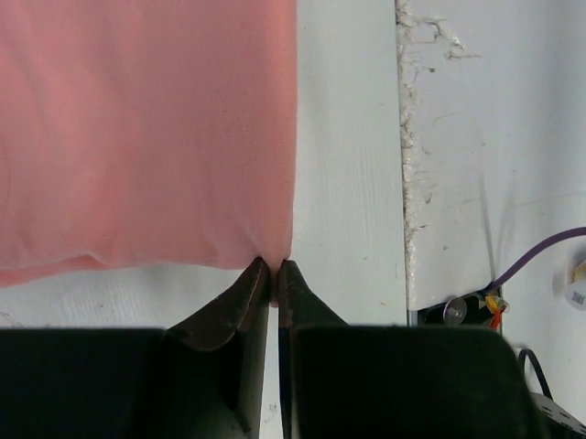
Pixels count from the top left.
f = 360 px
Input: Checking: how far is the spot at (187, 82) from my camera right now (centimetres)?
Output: 24.9 centimetres.
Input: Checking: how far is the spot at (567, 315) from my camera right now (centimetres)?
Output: 42.7 centimetres.
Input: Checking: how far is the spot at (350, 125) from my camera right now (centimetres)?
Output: 27.7 centimetres.
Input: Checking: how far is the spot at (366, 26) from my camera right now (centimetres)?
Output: 26.8 centimetres.
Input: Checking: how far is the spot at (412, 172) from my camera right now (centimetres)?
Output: 30.6 centimetres.
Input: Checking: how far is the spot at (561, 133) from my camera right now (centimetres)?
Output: 37.3 centimetres.
